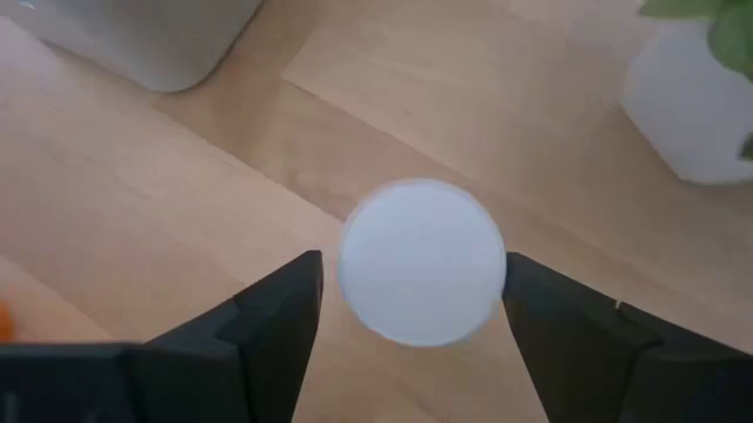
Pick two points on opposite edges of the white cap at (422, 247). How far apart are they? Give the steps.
True size ≈ 4.7 cm
Endpoints: (422, 180), (422, 346)
Size in pixels = 346 - 180 = 166 px
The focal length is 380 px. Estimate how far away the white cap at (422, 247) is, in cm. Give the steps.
Depth = focal length · true size / size in pixels = 380 · 4.7 / 166 = 10.8 cm
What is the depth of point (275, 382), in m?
0.071
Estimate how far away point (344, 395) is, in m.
0.153
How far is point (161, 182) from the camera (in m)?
0.181
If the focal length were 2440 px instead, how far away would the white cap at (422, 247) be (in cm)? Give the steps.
Depth = focal length · true size / size in pixels = 2440 · 4.7 / 166 = 69.1 cm
